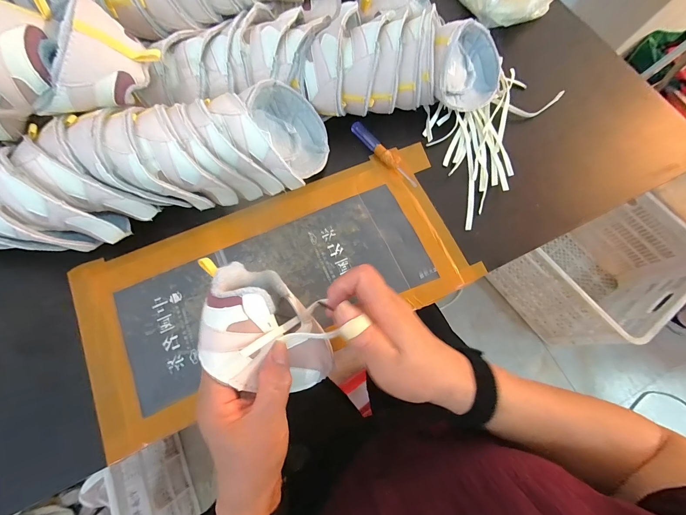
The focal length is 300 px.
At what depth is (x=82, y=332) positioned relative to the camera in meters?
0.331

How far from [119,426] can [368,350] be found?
27.8 centimetres

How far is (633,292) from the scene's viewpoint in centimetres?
108.1

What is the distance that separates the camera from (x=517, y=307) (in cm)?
111.1

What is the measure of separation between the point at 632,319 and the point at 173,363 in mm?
1152

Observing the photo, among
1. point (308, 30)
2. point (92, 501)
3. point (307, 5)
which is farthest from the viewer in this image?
point (92, 501)

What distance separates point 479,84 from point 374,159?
0.662 feet

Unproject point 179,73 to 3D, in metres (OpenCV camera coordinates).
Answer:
(-0.182, -0.204, 0.334)

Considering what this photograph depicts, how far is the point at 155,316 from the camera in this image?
33.8 cm

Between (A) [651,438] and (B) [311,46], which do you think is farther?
(B) [311,46]

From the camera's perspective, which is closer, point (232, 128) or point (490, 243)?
point (232, 128)

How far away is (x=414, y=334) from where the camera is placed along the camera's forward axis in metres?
0.235

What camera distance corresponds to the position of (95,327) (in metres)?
0.334

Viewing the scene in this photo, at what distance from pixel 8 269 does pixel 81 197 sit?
0.211 meters

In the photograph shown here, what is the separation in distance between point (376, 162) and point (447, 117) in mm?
130

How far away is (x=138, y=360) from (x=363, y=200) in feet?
1.036

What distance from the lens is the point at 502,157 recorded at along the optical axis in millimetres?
408

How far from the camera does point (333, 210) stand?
1.261ft

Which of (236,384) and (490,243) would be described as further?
(490,243)

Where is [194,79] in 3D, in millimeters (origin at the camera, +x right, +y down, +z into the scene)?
(-167, -200, 336)

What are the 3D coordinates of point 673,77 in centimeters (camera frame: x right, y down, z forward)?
(136.6, -74.3, 123.9)

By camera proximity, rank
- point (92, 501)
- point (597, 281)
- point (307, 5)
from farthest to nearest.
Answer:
point (597, 281), point (92, 501), point (307, 5)

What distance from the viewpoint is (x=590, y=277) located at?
114.3cm
